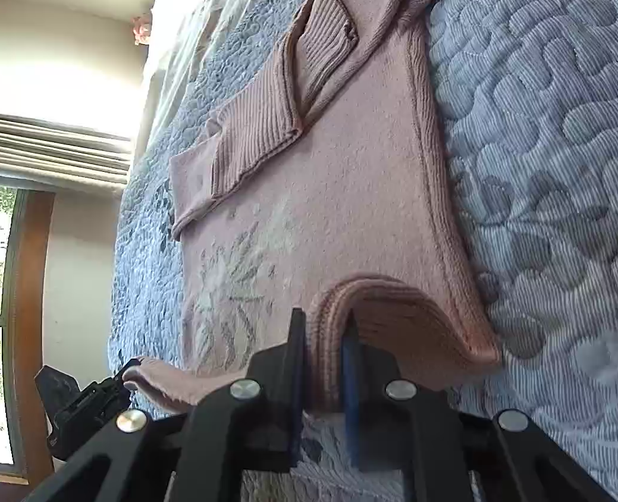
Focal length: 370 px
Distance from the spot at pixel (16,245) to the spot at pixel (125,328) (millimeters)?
Approximately 964 millimeters.
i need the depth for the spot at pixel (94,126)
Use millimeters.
Its depth is about 1483 millimeters.
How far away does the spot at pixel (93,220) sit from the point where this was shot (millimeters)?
Approximately 1480 millimeters.
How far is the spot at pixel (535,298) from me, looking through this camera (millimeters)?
Roughly 143 millimeters.
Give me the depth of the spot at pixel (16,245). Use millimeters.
Somewhere near 1238 millimeters.
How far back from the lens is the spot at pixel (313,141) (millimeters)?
The camera is 318 millimeters from the spot at pixel (313,141).
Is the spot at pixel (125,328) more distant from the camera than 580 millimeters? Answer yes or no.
Yes.
